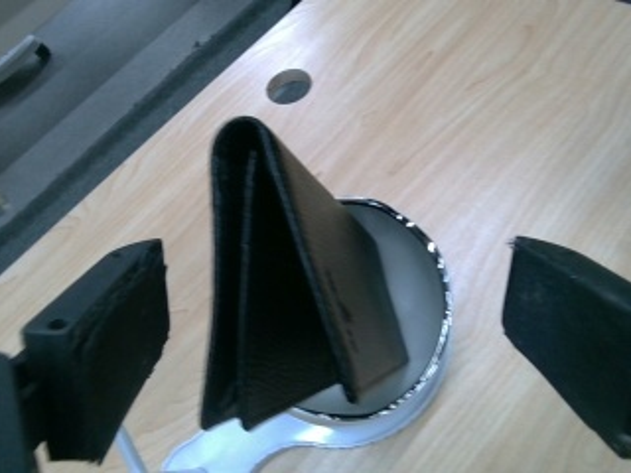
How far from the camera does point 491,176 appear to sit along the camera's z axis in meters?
0.36

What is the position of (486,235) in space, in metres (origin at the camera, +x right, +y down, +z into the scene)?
(0.132, -0.001, 0.341)

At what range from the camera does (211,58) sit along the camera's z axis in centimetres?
144.3

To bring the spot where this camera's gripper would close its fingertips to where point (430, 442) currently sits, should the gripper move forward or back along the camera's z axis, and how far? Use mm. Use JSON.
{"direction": "forward", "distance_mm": 172}

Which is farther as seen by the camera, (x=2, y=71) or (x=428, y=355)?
(x=2, y=71)

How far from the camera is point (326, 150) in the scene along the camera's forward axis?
0.41 meters

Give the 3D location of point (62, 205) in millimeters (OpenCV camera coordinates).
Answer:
(-766, -92, 1247)

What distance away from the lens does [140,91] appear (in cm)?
136.6

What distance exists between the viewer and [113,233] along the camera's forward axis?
41.1 centimetres

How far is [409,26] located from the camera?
45.8cm

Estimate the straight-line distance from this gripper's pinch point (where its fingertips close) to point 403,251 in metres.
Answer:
0.17

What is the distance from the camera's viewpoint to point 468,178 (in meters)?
0.37

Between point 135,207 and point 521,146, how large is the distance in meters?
0.36

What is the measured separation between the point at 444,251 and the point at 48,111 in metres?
1.54

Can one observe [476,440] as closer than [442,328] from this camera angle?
No

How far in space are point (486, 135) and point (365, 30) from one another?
18.6 cm

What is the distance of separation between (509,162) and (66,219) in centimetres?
42.9

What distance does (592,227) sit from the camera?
0.33 m

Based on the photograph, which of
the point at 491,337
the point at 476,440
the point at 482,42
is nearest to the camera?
the point at 476,440

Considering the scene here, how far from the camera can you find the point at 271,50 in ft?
1.58

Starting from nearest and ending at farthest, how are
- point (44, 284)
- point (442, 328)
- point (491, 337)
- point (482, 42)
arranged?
point (442, 328)
point (491, 337)
point (44, 284)
point (482, 42)

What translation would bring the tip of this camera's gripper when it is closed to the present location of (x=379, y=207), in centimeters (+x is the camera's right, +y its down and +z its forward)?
(3.5, -2.5, 14.4)

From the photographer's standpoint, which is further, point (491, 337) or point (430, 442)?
point (491, 337)

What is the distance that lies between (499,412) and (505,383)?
2.0 centimetres

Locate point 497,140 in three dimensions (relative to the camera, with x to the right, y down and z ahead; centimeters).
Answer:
(15.7, -8.2, 37.7)

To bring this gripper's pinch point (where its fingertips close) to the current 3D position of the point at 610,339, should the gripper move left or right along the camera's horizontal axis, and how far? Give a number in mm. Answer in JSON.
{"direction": "right", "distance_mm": 44}

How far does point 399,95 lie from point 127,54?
1.38m
